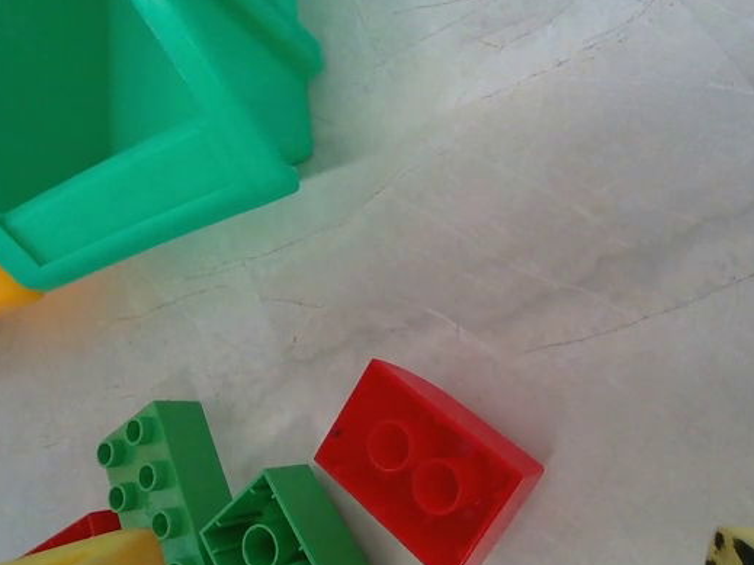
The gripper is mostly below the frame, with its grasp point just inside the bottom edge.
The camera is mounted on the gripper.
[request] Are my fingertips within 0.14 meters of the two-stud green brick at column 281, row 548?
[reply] Yes.
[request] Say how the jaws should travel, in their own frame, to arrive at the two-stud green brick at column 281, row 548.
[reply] Left: 0.041 meters, down: 0.045 meters, forward: 0.046 meters.
